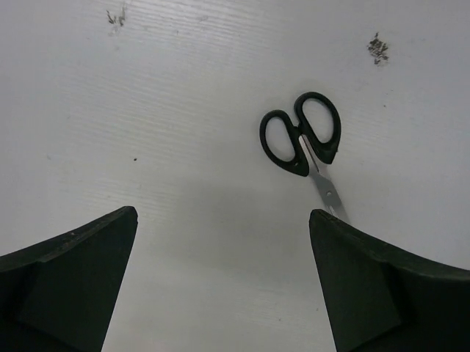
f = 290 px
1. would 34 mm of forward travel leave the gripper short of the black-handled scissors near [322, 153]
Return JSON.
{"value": true}
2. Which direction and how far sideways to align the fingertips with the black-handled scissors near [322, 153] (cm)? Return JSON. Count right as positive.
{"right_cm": 7.9}
